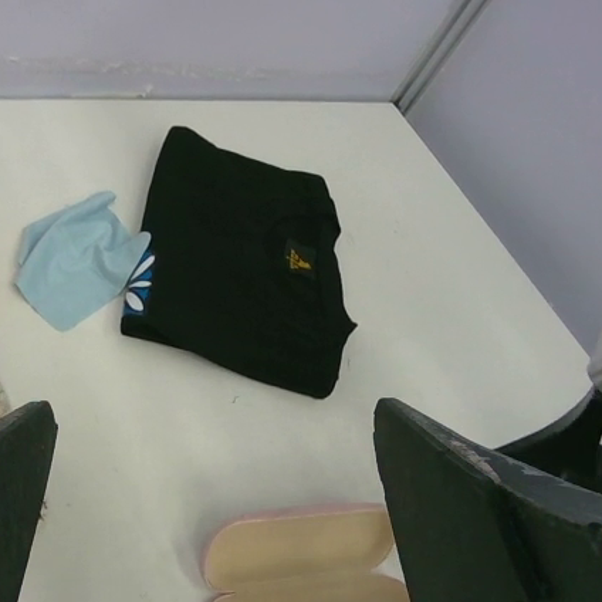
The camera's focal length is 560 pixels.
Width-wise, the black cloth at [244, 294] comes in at 8.6 inches.
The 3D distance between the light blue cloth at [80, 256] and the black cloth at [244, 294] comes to 6.1 inches.
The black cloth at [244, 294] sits 20.6 inches from the camera.
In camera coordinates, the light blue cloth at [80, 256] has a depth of 19.8 inches.
